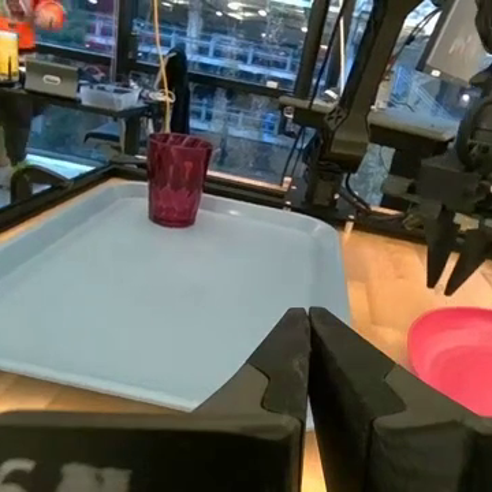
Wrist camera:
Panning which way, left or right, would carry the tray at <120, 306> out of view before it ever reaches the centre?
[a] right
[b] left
a
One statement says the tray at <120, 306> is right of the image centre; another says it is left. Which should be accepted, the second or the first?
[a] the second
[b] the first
a
